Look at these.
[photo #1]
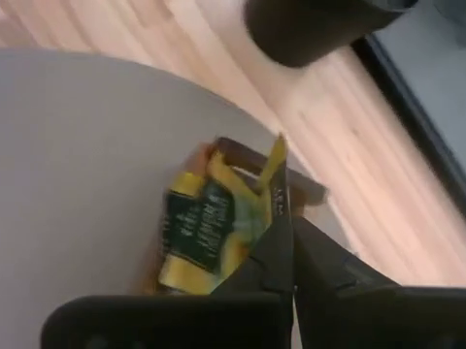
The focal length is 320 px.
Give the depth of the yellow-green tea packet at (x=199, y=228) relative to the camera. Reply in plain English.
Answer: Approximately 142 millimeters.
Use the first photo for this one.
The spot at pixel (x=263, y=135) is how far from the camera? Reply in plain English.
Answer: 244 millimeters or so.
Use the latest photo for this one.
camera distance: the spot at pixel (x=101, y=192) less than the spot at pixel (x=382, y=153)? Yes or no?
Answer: Yes
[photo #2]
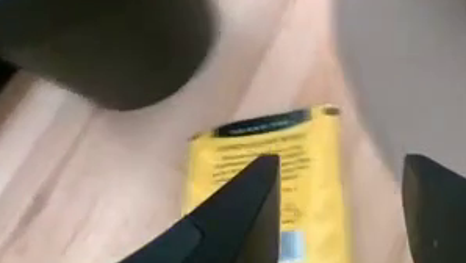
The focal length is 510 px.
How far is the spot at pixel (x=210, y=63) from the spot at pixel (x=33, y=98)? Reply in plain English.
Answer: Around 97 millimeters, point to point.
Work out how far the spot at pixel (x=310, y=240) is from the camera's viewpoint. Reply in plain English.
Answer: 187 millimeters.
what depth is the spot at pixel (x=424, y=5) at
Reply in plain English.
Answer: It's 221 millimeters away.
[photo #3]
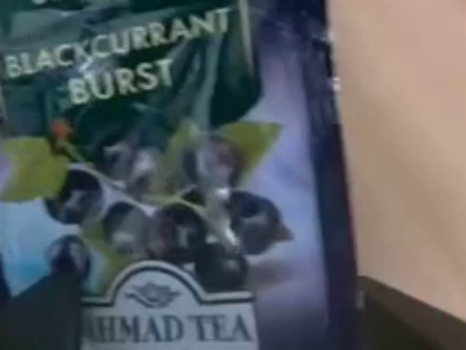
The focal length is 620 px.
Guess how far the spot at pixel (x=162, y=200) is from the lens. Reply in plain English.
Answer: That's 87 millimeters.
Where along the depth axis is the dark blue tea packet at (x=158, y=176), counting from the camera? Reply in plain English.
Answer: Roughly 86 millimeters.
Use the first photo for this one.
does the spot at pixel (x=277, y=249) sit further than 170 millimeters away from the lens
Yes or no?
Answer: No
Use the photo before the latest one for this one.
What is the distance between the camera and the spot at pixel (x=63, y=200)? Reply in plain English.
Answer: That's 240 millimeters.
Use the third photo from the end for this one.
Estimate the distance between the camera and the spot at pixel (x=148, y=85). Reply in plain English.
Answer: I'd estimate 219 millimeters.
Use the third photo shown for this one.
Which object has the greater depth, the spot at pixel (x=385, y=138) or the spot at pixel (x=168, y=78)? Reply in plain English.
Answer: The spot at pixel (x=385, y=138) is further away.
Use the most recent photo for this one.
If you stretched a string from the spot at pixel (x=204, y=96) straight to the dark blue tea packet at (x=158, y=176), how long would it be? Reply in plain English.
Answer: ~13 millimeters
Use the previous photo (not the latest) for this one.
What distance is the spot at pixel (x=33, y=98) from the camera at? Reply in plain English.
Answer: Somewhere near 277 millimeters.
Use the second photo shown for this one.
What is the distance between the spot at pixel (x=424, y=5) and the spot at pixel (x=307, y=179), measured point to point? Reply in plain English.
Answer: I get 99 millimeters.
